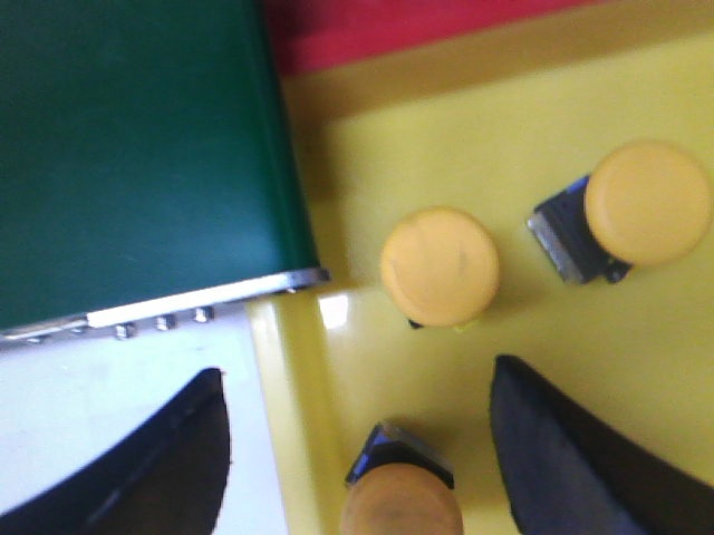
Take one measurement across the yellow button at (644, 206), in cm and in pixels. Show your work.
Physical size ≈ 3.9 cm
Endpoints: (604, 247), (692, 159)
Size in the image = √((692 - 604)² + (247 - 159)²) = 124 px
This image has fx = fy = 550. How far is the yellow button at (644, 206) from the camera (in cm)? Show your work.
Depth = focal length × physical size / size in the image = 550 × 3.9 / 124 = 17.3 cm
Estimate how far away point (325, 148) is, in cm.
25.8
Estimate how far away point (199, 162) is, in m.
0.19
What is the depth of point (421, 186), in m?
0.26
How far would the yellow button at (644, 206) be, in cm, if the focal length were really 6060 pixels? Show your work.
Depth = focal length × physical size / size in the image = 6060 × 3.9 / 124 = 190.6 cm
